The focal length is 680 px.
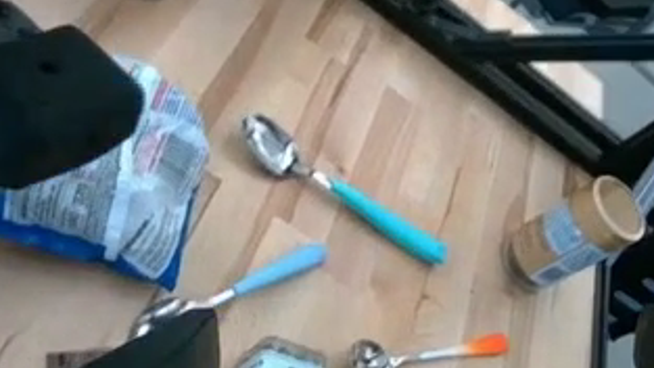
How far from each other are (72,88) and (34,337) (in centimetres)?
19.3

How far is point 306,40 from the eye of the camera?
603 mm

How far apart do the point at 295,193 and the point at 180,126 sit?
125 mm

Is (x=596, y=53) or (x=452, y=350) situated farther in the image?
(x=596, y=53)

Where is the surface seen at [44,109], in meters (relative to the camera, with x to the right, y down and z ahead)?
(-0.089, -0.023, 0.221)

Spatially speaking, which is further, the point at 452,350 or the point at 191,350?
the point at 452,350

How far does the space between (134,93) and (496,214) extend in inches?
17.35

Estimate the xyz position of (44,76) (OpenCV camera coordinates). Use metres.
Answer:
(-0.092, -0.035, 0.230)

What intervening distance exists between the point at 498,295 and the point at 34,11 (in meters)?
0.416

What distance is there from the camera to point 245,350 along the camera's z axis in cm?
41.4

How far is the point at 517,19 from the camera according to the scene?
81.4 centimetres

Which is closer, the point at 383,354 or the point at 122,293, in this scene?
the point at 122,293

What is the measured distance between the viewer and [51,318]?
1.247 feet

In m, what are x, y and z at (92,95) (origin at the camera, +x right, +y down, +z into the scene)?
(-0.079, -0.030, 0.237)

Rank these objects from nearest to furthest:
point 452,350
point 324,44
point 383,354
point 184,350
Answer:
1. point 184,350
2. point 383,354
3. point 452,350
4. point 324,44

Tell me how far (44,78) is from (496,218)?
46.9 cm

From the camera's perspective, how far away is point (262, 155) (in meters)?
0.499

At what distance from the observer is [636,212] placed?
1.767ft

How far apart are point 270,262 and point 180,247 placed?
7.6 cm

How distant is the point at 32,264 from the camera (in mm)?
390

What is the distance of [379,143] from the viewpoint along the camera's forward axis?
1.932ft

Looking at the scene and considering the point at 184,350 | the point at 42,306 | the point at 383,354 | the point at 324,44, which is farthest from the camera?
the point at 324,44

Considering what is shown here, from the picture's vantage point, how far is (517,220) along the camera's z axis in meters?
0.634
